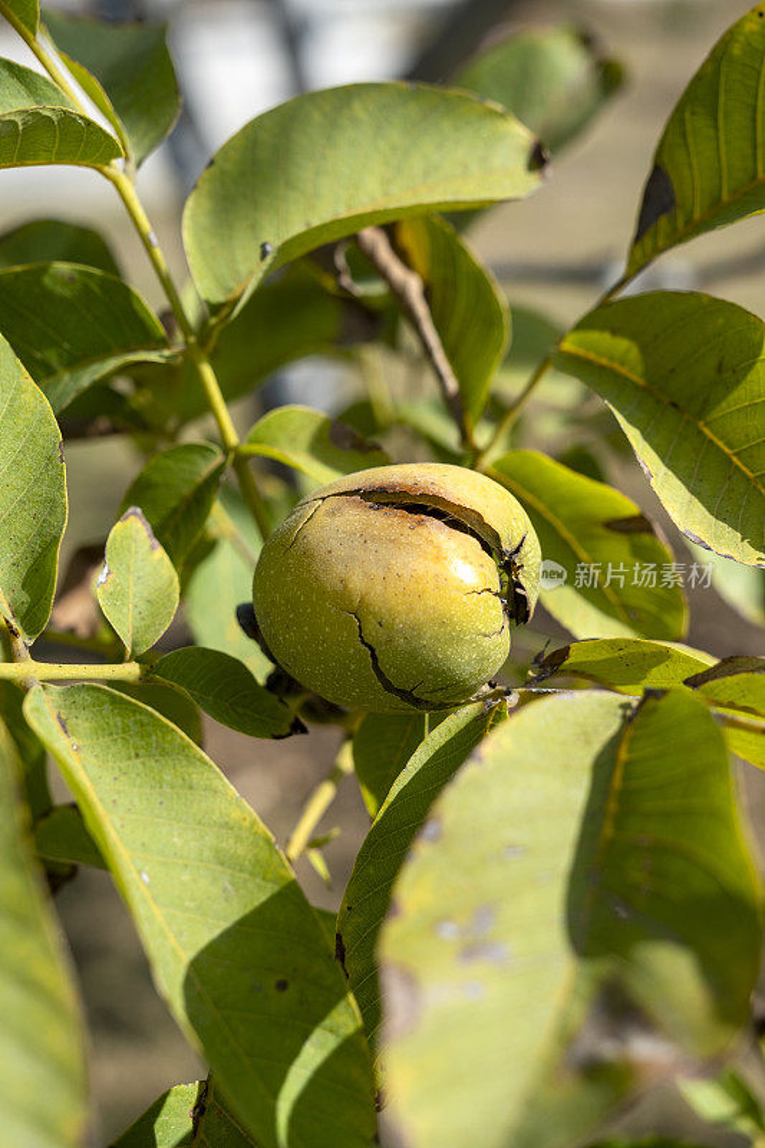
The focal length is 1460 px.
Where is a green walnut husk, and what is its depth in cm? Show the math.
Location: (396, 587)
Edge pixels: (261, 633), (537, 541)
Size in pixels = √((537 − 261)² + (633 − 541)²) = 291 px
Actual size ≈ 4.7 cm
Distance from the camera = focal length × actual size ÷ size in pixels = 1460 × 4.7 ÷ 291 = 23.6 cm
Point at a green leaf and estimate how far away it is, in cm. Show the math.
Location: (348, 175)
Edge pixels: (184, 227), (517, 121)
Size in pixels = √((517 − 184)² + (227 − 121)²) = 349 px
Actual size ≈ 6.6 cm
Distance from the camera = focal length × actual size ÷ size in pixels = 1460 × 6.6 ÷ 349 = 27.6 cm
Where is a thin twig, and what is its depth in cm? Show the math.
Location: (416, 316)
Edge pixels: (371, 227), (474, 448)
Size in pixels = √((474 − 371)² + (448 − 227)²) = 244 px
Actual size ≈ 5.4 cm
Distance from the camera = focal length × actual size ÷ size in pixels = 1460 × 5.4 ÷ 244 = 32.3 cm
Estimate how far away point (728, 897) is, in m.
0.187
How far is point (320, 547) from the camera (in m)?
0.236
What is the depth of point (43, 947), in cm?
17.5
